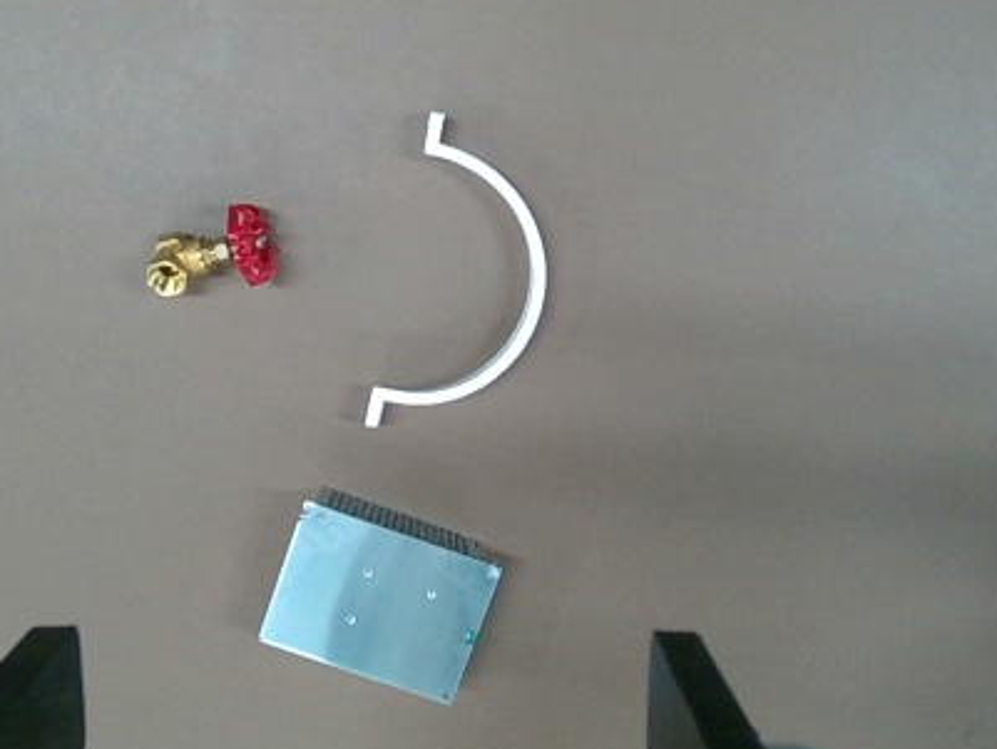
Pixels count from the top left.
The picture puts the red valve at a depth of 57 cm.
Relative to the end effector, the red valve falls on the left.
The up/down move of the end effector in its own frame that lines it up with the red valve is 6 cm up.
